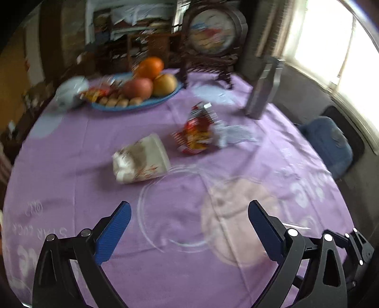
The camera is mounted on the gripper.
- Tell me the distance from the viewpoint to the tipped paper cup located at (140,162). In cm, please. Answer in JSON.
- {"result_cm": 23}
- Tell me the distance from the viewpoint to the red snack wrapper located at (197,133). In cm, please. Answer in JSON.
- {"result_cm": 28}
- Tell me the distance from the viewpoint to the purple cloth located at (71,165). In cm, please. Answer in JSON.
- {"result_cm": 23}
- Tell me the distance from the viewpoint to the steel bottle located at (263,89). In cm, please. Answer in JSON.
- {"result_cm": 34}
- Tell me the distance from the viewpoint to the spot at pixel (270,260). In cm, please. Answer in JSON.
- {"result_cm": 17}
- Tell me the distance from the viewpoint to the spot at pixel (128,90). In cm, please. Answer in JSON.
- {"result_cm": 35}
